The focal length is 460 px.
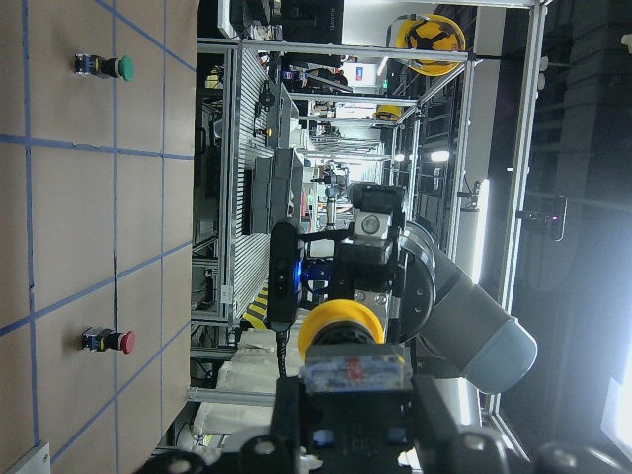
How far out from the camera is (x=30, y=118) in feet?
1.987

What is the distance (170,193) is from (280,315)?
88.6 cm

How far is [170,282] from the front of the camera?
118.7cm

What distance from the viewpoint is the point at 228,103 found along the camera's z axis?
186.5 cm

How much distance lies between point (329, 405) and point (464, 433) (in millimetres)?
40

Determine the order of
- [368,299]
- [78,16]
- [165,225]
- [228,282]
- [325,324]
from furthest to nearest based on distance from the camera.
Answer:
[228,282], [165,225], [78,16], [368,299], [325,324]

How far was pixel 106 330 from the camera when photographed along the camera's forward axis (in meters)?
0.794

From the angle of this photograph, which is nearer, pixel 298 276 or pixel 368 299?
pixel 368 299

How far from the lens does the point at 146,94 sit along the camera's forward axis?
3.175ft

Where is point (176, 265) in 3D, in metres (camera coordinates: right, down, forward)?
(-0.383, 0.071, 1.231)

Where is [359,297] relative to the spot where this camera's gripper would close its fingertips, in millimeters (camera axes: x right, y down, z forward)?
(12, -23, 107)

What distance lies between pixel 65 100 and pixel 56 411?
478 mm

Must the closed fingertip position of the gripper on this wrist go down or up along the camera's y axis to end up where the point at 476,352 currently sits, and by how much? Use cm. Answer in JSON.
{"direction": "down", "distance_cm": 4.7}

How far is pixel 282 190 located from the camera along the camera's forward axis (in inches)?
85.13

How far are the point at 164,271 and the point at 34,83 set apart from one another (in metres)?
0.605

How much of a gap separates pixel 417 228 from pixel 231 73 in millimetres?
1606

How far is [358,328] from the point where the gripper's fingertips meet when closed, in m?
0.034

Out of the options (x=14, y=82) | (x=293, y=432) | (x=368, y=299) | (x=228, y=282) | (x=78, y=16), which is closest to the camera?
(x=293, y=432)

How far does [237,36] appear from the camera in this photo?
193.3cm

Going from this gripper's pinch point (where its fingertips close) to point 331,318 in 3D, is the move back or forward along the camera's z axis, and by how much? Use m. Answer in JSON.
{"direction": "forward", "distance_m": 0.034}

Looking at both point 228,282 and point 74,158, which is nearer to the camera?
point 74,158

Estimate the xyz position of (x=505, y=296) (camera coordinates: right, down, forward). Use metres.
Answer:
(0.600, 0.187, 1.476)

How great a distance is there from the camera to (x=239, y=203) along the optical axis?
6.590 ft

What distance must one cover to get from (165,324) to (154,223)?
27.9 cm

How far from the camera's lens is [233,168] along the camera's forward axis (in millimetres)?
1907

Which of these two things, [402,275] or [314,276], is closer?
[402,275]

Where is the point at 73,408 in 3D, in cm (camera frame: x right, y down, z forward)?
(-40.8, 28.2, 76.1)
